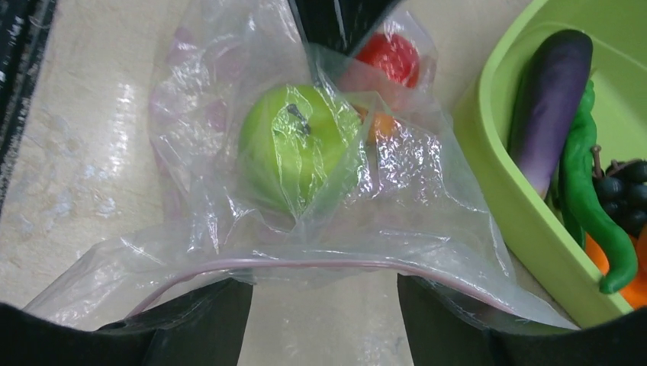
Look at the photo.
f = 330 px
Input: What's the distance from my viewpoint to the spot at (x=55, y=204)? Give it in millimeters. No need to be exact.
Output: 199 millimetres
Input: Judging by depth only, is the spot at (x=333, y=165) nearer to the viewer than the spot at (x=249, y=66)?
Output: yes
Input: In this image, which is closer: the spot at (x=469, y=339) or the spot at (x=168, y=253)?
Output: the spot at (x=469, y=339)
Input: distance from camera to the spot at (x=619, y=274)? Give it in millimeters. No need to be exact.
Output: 197 millimetres
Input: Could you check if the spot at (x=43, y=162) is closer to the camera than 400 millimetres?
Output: yes
